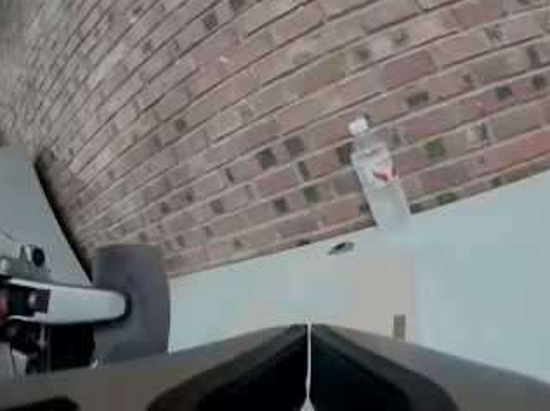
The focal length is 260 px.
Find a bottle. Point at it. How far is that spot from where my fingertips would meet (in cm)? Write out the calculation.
Where the fingertips would meet: pixel (293, 319), depth: about 10.7 cm
Bottle: pixel (370, 156), depth: about 45.8 cm
Forward = object depth - fingertip depth = 45.8 - 10.7 = 35.1 cm
Right of the fingertips: about 11.6 cm
Down from the fingertips: about -12.3 cm
Total distance = sqrt(forward^2 + right^2 + down^2) = sqrt(35.1^2 + 11.6^2 + (-12.3)^2) = 39.0 cm
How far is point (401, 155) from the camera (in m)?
0.533
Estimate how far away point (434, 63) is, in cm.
45.9
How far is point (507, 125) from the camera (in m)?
0.456
